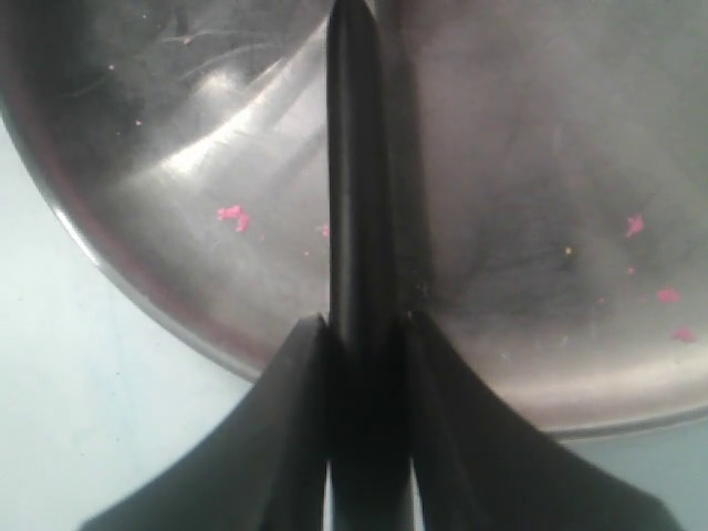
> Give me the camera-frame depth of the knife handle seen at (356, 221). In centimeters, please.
About 11 cm
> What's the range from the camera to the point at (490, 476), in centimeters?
About 6 cm
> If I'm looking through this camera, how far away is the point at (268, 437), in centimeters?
About 7 cm
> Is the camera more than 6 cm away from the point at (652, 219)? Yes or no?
Yes
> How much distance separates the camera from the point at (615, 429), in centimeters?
About 11 cm
